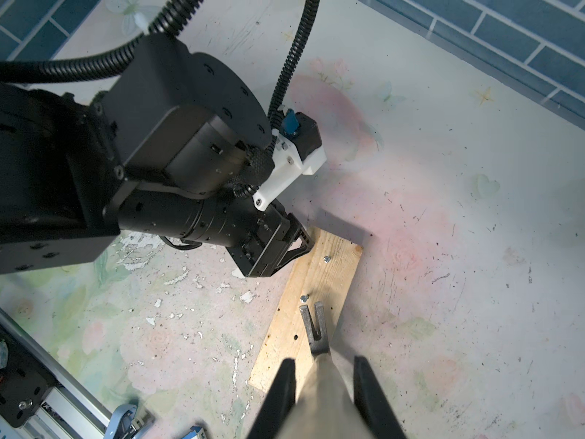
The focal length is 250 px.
From where this photo was taken, how far away is the nail located at column 305, row 299? 0.311m.
How far does point column 92, row 243 lie from the point of view of this shot? 0.137m.
Tell me the distance from the viewpoint to point column 402, row 268. 0.339m.
Depth to point column 327, row 290, please. 0.312m.
